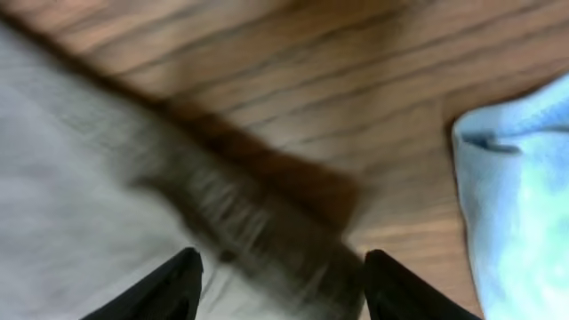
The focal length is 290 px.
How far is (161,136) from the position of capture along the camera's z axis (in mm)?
95

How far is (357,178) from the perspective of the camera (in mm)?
106

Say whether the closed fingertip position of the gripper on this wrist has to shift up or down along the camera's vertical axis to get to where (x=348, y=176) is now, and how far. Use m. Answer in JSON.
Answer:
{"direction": "up", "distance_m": 0.028}

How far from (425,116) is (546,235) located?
73mm

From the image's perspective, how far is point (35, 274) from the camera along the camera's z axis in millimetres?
141

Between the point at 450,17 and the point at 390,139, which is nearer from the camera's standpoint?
the point at 450,17

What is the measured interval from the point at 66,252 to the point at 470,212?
0.17 metres

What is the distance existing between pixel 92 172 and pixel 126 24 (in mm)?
57

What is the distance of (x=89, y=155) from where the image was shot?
0.10 m

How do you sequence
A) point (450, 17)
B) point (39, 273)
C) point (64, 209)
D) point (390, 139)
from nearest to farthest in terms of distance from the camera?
point (450, 17) < point (390, 139) < point (64, 209) < point (39, 273)

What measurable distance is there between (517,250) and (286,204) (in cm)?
9.6

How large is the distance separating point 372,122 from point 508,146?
4.4 cm

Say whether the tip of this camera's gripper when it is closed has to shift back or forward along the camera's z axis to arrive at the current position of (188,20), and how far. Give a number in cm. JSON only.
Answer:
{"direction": "back", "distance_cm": 1.8}

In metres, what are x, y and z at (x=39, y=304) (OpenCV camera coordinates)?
(-0.131, 0.079, 0.154)

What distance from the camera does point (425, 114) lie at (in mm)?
90

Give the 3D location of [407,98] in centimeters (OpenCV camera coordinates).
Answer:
(3.8, -1.8, 8.7)

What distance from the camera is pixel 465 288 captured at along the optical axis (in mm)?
144

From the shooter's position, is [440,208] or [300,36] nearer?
[300,36]

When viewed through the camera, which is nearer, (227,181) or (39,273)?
(227,181)

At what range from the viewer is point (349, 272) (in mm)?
113

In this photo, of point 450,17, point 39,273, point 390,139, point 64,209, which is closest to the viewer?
point 450,17

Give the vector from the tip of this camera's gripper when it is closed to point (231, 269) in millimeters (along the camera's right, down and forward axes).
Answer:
(-19, 8, 16)

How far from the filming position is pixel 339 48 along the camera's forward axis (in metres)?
0.08

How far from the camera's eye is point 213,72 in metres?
0.09

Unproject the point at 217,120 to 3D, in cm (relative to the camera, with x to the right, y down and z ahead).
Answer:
(-2.1, -1.2, 9.4)

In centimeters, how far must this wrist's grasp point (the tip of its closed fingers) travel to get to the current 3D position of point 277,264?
1.3

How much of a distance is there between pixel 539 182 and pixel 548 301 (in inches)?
3.10
